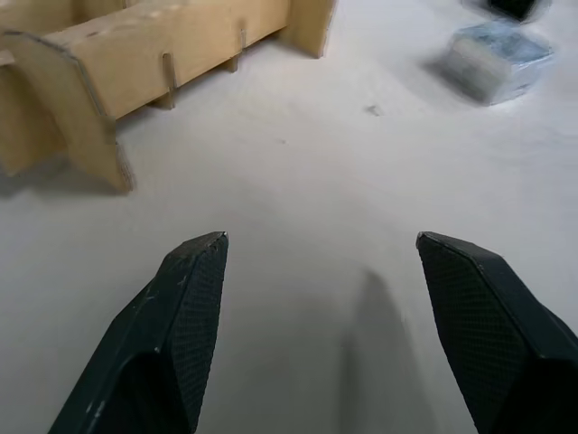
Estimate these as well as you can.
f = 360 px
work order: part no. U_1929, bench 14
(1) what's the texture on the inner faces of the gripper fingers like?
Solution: fine ridges or a grid
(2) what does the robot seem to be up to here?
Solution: moving over a tabletop, maybe about to pick something up
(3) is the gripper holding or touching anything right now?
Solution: no, the jaws are open with nothing between them.
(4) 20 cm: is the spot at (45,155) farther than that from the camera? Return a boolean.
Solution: False
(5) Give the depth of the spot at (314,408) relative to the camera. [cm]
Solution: The range from the camera to the spot at (314,408) is 8.7 cm.
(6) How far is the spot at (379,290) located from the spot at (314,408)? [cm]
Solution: The direct distance between the spot at (379,290) and the spot at (314,408) works out to 4.0 cm.
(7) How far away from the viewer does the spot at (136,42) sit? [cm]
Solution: The spot at (136,42) lies at roughly 12.6 cm from the camera.
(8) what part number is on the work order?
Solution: the part number is U_1929.
